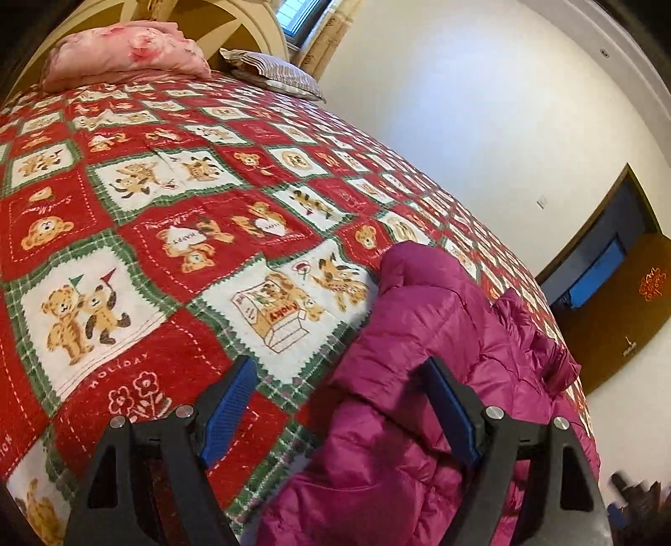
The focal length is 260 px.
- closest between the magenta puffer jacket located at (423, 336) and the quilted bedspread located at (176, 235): magenta puffer jacket
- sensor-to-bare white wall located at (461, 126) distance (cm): 158.6
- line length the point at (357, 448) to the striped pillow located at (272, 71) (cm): 132.9
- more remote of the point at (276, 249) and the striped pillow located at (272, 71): striped pillow located at (272, 71)
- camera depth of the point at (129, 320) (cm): 9.7
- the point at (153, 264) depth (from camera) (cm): 12.7
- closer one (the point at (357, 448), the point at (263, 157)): point at (357, 448)
